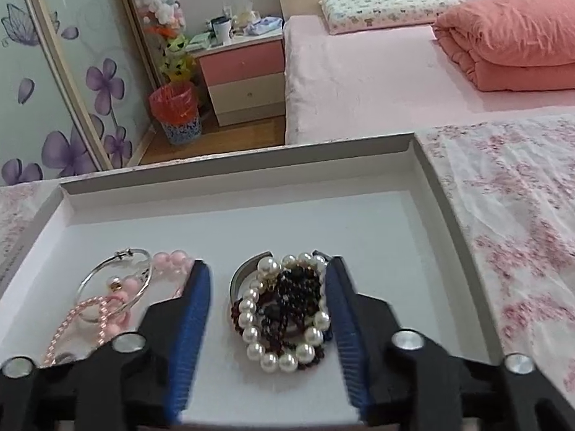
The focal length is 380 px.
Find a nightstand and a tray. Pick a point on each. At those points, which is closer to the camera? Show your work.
Nightstand: at (243, 72), depth ~ 193.8 cm
Tray: at (370, 203), depth ~ 27.5 cm
Depths: 27.5 < 193.8
Closer to the camera: tray
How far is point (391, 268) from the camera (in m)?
0.222
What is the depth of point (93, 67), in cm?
167.2
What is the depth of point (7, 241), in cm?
33.7
